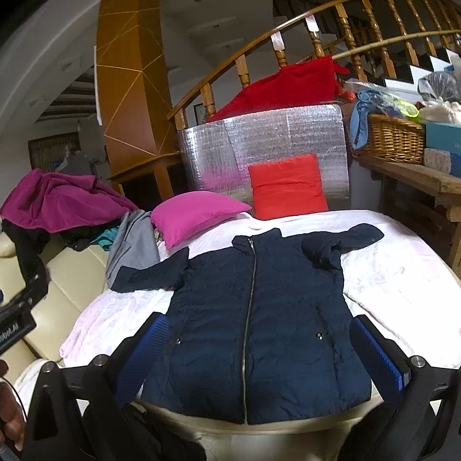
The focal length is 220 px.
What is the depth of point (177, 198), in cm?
95.2
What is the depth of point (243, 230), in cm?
96.3
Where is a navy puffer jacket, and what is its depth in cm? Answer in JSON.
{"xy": [257, 312], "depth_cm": 49.5}
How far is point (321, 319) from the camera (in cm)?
43.4
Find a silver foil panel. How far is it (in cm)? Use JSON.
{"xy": [264, 142], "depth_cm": 117.5}
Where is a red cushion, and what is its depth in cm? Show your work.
Pixel: (287, 186)
Edges: (252, 192), (321, 182)
Span in pixels = sqrt((321 - 252)^2 + (192 - 182)^2) = 70 px
Actual span: about 39.0 cm
Depth = focal length * actual span / span in pixels = 220 * 39.0 / 70 = 122.6 cm
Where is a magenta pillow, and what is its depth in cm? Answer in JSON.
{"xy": [197, 216], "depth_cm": 86.7}
